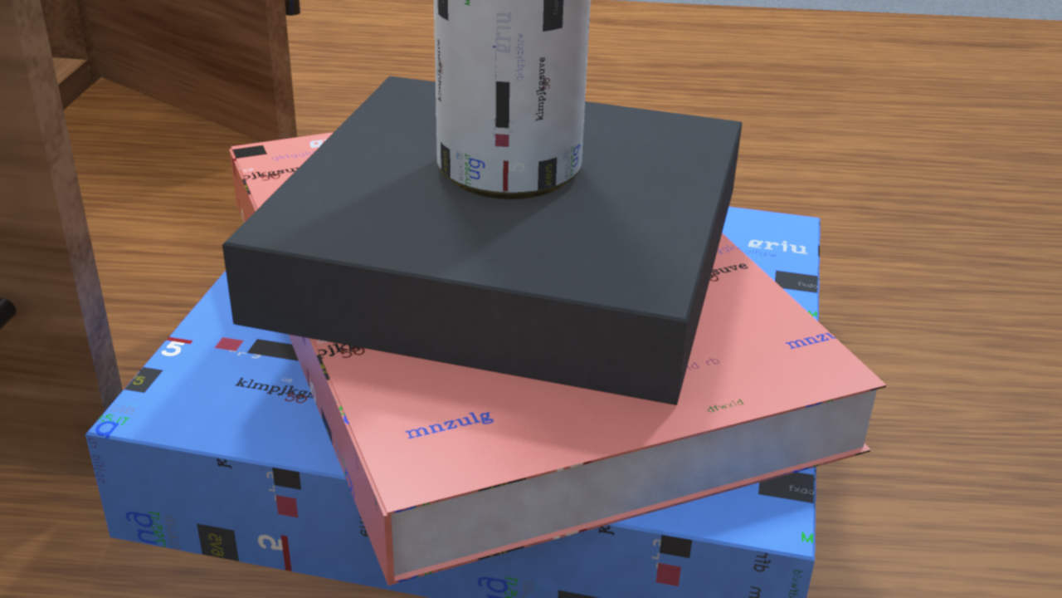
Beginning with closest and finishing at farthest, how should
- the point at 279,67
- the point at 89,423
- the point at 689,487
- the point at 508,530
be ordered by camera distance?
the point at 508,530 < the point at 689,487 < the point at 89,423 < the point at 279,67

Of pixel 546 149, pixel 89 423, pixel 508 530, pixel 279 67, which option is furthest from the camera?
pixel 279 67

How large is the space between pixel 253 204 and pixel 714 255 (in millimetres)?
187

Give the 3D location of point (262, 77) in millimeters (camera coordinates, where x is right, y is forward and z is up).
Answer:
(-155, 661, 128)

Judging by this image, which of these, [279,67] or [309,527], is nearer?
[309,527]

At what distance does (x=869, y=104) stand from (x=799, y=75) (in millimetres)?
61

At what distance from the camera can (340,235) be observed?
0.381 metres

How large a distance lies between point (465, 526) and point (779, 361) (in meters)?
0.122

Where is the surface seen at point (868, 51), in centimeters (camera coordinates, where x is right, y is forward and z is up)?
(25.0, 84.9, 18.4)

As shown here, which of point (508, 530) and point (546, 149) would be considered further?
point (546, 149)

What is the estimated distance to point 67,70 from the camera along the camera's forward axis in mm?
735

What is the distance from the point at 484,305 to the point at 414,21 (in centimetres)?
56.6

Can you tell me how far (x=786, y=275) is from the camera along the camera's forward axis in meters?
0.485

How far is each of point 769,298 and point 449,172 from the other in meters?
0.124

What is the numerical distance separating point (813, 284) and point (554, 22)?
17.6 cm

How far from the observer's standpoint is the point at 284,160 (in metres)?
0.499

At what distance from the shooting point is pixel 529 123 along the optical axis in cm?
38.5

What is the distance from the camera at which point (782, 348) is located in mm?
390

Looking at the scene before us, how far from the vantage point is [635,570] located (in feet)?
1.200

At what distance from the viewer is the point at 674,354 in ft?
1.151

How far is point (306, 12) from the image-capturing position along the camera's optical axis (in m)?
0.888

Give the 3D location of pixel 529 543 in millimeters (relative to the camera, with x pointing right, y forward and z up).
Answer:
(0, 348, -74)
